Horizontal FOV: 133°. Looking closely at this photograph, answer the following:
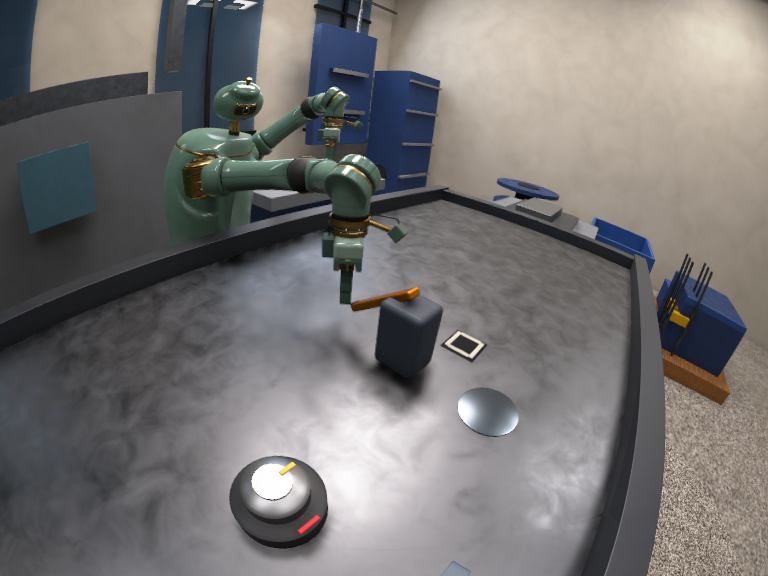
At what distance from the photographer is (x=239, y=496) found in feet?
0.933

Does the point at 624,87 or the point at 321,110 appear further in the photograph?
the point at 624,87

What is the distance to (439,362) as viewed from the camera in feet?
1.860

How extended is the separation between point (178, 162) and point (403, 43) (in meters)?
4.968

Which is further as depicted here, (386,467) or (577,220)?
(577,220)

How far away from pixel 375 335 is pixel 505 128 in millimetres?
4248

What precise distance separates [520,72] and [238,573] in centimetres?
482.7

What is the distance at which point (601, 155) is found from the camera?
3188 millimetres

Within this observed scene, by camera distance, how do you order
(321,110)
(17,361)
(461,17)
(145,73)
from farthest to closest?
(461,17)
(145,73)
(321,110)
(17,361)

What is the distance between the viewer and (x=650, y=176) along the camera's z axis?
2865 mm

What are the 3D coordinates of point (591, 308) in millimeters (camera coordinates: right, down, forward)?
(576, 57, 796)

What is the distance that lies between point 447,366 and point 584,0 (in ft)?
15.578

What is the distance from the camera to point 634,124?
2770 mm

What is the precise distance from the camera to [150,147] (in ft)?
5.716

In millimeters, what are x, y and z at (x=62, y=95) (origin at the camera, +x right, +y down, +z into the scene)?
(-1987, -1190, 1095)

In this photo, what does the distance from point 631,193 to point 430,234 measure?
139.93 inches

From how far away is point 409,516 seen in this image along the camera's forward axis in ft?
1.049

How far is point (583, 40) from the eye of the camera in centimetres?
271.7

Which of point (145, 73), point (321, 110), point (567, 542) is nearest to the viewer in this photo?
point (567, 542)

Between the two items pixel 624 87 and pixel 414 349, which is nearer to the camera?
pixel 414 349

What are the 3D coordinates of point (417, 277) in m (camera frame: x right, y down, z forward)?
(0.085, -0.027, 0.840)

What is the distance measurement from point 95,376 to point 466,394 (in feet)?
2.084

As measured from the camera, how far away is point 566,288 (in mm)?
887
